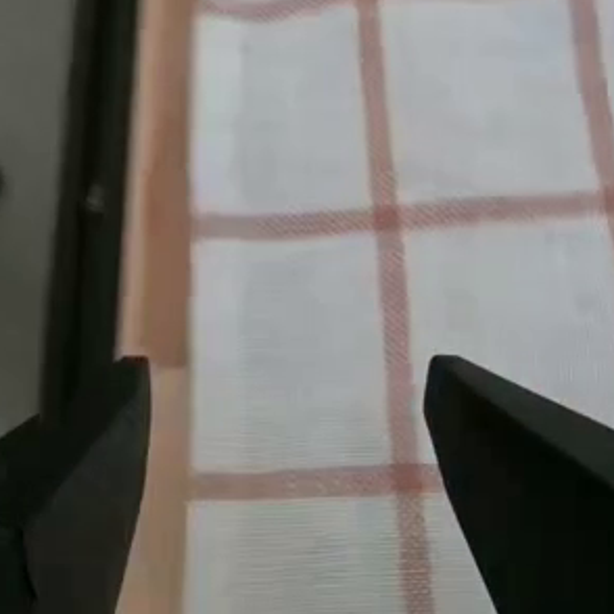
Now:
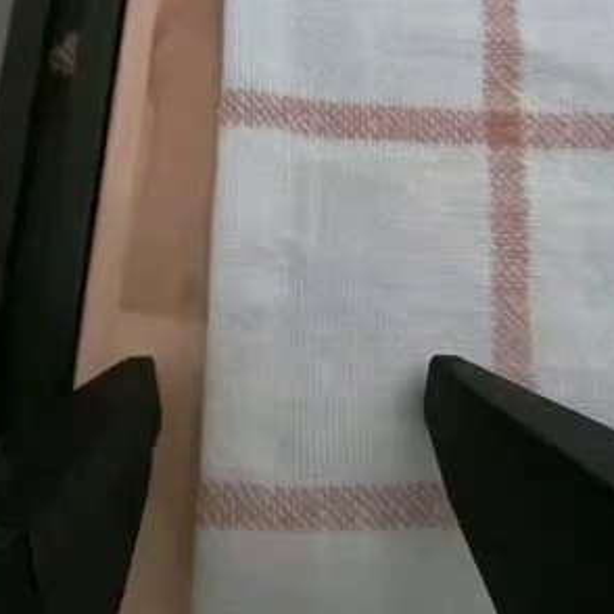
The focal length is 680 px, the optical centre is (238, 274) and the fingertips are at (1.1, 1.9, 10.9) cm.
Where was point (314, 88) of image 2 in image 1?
[253, 207]
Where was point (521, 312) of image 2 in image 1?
[404, 346]
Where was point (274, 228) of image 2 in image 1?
[231, 306]
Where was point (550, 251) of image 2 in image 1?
[423, 302]
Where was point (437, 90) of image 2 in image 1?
[337, 197]
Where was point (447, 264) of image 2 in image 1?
[351, 318]
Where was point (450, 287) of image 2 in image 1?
[353, 334]
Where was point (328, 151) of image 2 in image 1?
[266, 249]
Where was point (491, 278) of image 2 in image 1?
[382, 325]
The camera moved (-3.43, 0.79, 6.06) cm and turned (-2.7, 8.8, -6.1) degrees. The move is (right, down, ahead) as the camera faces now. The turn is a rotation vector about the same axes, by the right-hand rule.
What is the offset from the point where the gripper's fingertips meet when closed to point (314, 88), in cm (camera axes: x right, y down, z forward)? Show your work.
In image 1: (253, 207)
Lens distortion: small
Corrected for the turn = (253, 207) rotated by (2.7, -8.8, 6.1) degrees = (157, 170)
Disparity in x = 157 - 314 = -157 px
Pixels from centre = 157 - 238 = -81 px
Depth = (focal length × move right - pixels from centre × move ahead) / disparity = (680 × (-3.43) - (-81) × 6.06) / (-157) = (-2332.4 - (-490.86)) / (-157) = -1841.54 / (-157) = 11.7 cm
Right of the camera = (x - centre x) × depth / focal length = (314 - 238) × 11.7 / 680 = 1.3 cm
Down from the camera = (y - centre y) × depth / focal length = (88 - 274) × 11.7 / 680 = -3.2 cm
From the fingertips = (right, down, depth) - fingertips = (1.3, -3.2, 11.7) - (1.1, 1.9, 10.9) = (0.2, -5.1, 0.8) cm
Between the fingers? no
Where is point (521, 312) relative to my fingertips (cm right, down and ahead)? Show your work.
In image 1: (404, 346)
Lens distortion: small
Corrected for the turn = (404, 346) rotated by (2.7, -8.8, 6.1) degrees = (290, 324)
Disparity in x = 290 - 521 = -231 px
Pixels from centre = 290 - 238 = 52 px
Depth = (focal length × move right - pixels from centre × move ahead) / disparity = (680 × (-3.43) - 52 × 6.06) / (-231) = (-2332.4 - 315.12) / (-231) = -2647.52 / (-231) = 11.5 cm
Right of the camera = (x - centre x) × depth / focal length = (521 - 238) × 11.5 / 680 = 4.8 cm
Down from the camera = (y - centre y) × depth / focal length = (312 - 274) × 11.5 / 680 = 0.6 cm
From the fingertips = (right, down, depth) - fingertips = (4.8, 0.6, 11.5) - (1.1, 1.9, 10.9) = (3.7, -1.3, 0.6) cm
Between the fingers? maybe
